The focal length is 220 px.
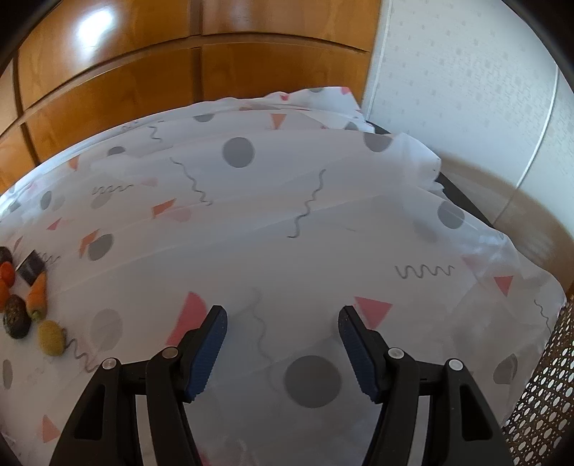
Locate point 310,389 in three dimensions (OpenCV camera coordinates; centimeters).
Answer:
(1.5, 7.5, 10.0)

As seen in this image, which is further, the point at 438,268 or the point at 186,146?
the point at 186,146

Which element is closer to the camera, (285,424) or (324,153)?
(285,424)

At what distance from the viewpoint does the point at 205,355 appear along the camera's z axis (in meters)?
0.08

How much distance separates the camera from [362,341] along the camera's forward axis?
0.08 meters

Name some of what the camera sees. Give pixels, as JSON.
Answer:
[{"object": "carrot", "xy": [38, 296]}, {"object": "wicker chair", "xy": [542, 402]}, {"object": "yellow fruit", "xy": [52, 338]}]

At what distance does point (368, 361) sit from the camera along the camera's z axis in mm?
71

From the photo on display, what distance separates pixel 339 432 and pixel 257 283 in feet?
0.34

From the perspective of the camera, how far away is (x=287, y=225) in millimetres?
173

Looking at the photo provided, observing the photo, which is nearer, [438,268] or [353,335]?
[353,335]

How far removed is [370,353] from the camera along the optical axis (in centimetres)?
7.3

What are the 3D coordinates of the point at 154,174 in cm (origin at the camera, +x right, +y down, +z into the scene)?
(-14.2, -8.4, 20.6)

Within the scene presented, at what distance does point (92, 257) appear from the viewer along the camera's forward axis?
13.8 centimetres

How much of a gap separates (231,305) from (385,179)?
0.18m

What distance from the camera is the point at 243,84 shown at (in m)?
0.33

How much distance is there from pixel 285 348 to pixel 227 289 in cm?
5.2

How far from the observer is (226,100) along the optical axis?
0.33 meters

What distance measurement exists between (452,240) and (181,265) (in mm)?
247
